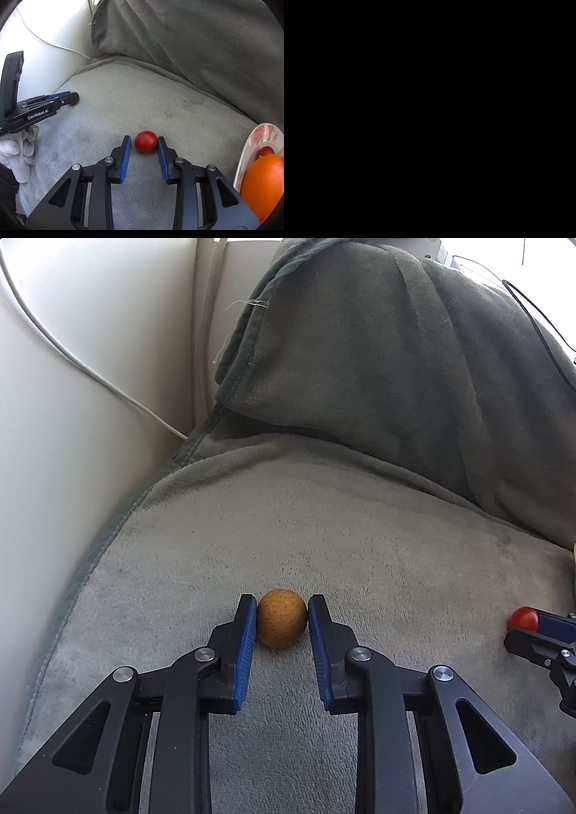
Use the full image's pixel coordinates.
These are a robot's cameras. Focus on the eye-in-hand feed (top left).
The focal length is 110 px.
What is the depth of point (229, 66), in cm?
10.4
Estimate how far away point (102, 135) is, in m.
0.138
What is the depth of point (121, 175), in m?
0.064
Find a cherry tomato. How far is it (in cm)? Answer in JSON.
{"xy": [145, 143], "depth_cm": 10.7}
